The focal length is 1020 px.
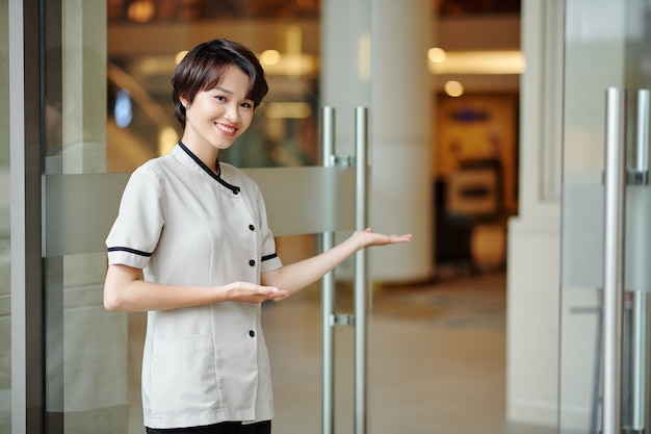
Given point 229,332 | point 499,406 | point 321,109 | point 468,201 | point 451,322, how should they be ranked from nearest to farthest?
point 229,332, point 321,109, point 499,406, point 451,322, point 468,201

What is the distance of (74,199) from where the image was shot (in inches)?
110

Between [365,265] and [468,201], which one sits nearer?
[365,265]

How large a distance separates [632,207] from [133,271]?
1.59 m

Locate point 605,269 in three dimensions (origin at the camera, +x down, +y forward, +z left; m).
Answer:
(0.15, 3.03, -0.83)

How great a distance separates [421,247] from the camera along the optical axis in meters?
11.7

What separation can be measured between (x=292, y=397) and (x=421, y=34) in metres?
8.27

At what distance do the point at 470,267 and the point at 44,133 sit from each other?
420 inches

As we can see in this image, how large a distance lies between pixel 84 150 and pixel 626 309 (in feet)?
5.48

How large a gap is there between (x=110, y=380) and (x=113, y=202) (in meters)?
0.56

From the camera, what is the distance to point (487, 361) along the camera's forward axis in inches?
281

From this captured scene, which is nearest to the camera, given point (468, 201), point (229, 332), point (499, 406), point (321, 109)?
point (229, 332)

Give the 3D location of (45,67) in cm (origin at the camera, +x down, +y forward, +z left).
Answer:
(-42, 283, 78)

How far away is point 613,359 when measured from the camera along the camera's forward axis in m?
3.03

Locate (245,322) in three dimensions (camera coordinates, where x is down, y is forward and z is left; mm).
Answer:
(239, 2330, 181)

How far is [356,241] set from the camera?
253 cm

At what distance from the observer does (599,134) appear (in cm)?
310

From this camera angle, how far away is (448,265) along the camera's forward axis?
13859 millimetres

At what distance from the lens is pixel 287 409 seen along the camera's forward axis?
3398mm

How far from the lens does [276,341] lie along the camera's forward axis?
3559 millimetres

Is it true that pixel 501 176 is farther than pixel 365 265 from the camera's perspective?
Yes

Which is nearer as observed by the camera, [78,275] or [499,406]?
[78,275]

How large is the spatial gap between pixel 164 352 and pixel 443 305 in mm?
8069
